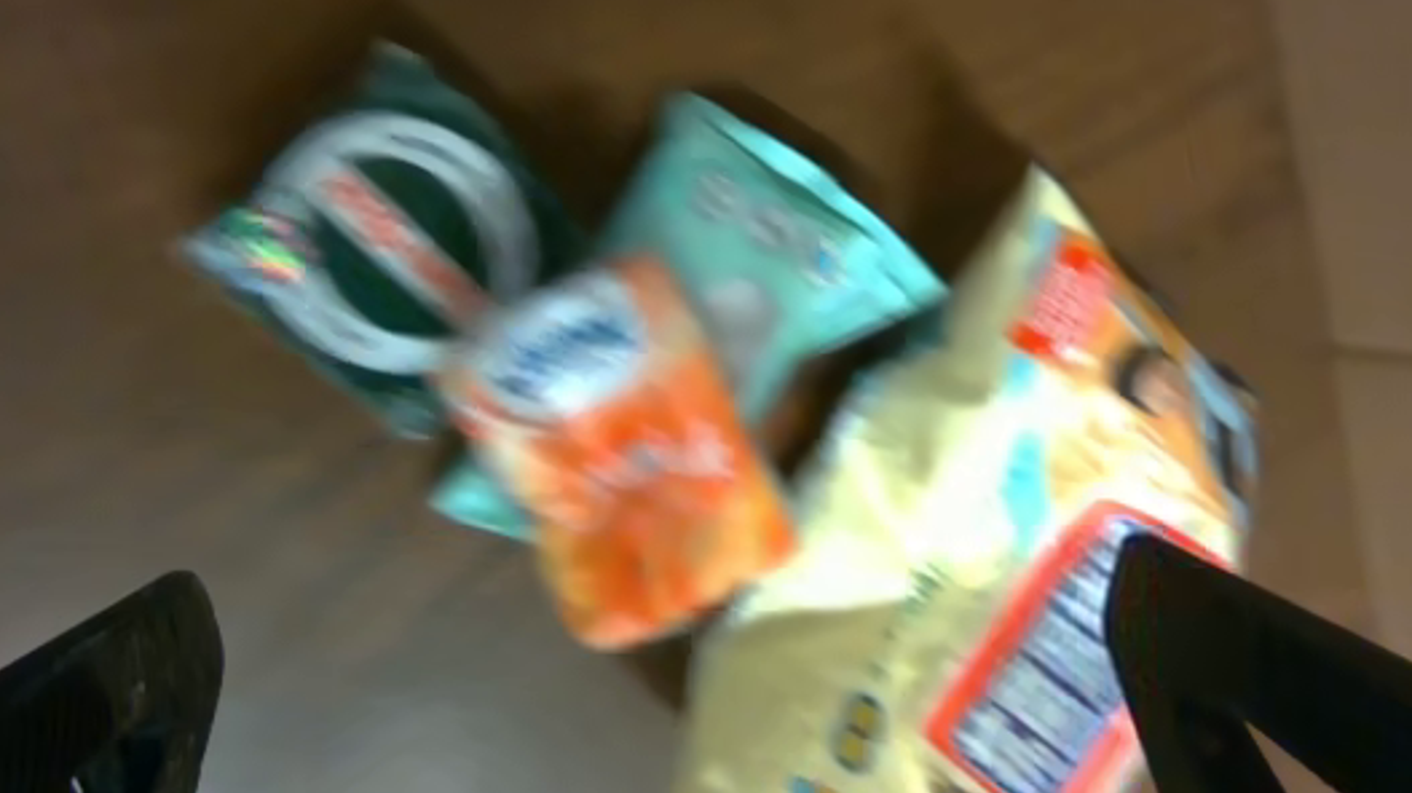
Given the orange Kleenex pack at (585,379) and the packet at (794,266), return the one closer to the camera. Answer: orange Kleenex pack
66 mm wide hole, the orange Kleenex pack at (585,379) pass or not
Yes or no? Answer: yes
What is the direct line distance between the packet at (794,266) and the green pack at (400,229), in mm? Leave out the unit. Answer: 96
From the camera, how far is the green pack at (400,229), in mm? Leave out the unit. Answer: 183
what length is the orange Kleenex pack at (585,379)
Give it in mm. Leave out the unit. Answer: 78
